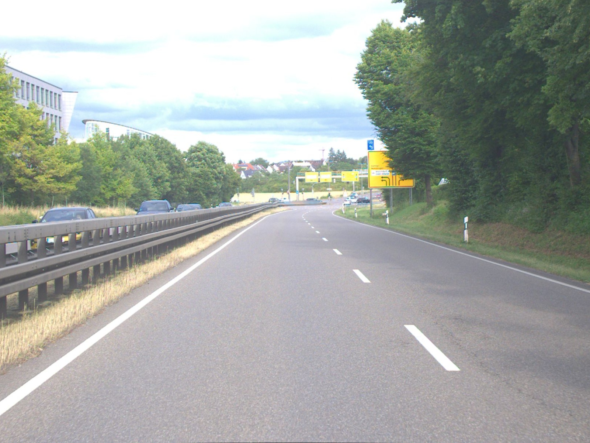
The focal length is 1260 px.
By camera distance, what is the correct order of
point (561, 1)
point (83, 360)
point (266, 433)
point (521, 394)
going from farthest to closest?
point (561, 1), point (83, 360), point (521, 394), point (266, 433)

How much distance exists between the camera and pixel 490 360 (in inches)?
474

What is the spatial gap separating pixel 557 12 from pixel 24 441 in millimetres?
31445

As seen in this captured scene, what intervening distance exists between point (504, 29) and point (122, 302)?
31002mm

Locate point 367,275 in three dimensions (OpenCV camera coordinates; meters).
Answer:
(1.43, 1.07, 25.10)

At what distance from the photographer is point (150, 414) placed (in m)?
8.98

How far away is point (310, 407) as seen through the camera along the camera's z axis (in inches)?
367

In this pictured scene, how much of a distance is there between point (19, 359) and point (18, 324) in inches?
132

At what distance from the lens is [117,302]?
1804cm

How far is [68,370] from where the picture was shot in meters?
11.3

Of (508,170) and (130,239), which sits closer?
(130,239)

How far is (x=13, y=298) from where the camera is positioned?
1555cm

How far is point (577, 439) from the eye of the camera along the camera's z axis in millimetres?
8111

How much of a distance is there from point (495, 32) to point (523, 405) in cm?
3668

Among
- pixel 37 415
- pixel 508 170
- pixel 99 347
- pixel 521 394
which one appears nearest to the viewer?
pixel 37 415

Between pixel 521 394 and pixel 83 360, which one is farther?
pixel 83 360

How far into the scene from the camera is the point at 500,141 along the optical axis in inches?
2273

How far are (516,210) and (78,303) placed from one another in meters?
41.7

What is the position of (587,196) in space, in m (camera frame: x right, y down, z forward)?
(10.19, -0.84, 44.04)

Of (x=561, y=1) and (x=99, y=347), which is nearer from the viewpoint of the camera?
(x=99, y=347)

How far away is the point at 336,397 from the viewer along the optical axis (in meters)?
9.77

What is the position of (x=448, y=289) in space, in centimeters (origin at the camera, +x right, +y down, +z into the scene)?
(261, 114, 2154)

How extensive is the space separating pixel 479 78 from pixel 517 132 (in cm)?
909
